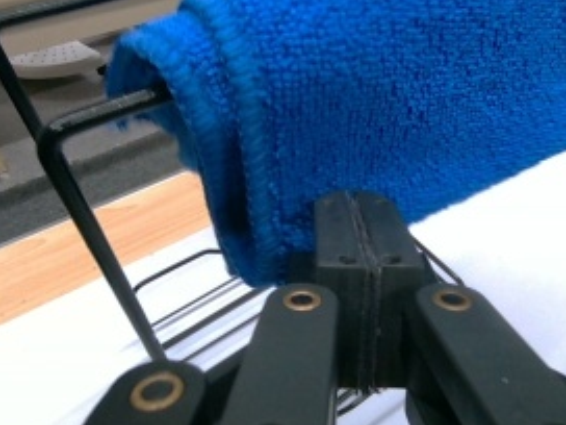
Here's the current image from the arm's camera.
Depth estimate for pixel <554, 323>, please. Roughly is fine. Approximately 34 cm.
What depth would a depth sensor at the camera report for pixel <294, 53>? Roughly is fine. Approximately 11 cm.
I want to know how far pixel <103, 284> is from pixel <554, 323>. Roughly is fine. Approximately 36 cm.
